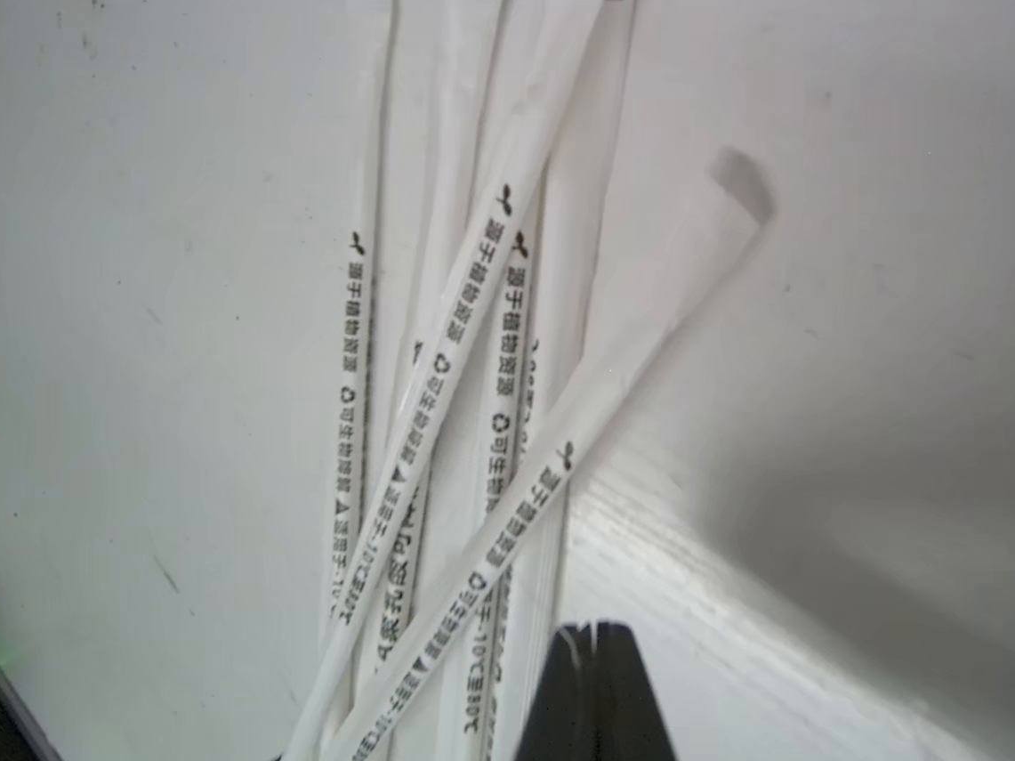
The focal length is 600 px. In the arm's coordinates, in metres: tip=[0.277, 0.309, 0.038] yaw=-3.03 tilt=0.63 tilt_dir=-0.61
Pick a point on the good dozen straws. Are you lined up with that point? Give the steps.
Good dozen straws: pixel (465, 305)
Spot straight below the gripper: (656, 574)
Gap right in the image ≈ -0.043 m
Gap up in the image ≈ 0.050 m
Image right, in the arm's axes = (cos(yaw), sin(yaw)) = (cos(-3.03), sin(-3.03)) = (-0.994, -0.111)
Image up, in the arm's axes = (-sin(yaw), cos(yaw)) = (0.111, -0.994)
Move = gap right × image right + gap up × image up = -0.043 × (-0.994, -0.111) + 0.050 × (0.111, -0.994) = (0.048, -0.045) m
New position = tip + move = (0.277, 0.309) + (0.048, -0.045) = (0.325, 0.264) m
Distance to move = √(0.048² + (-0.045)²) = 0.066 m
Lined up (within 0.02 m)? 0.066 ≥ 0.02, so no
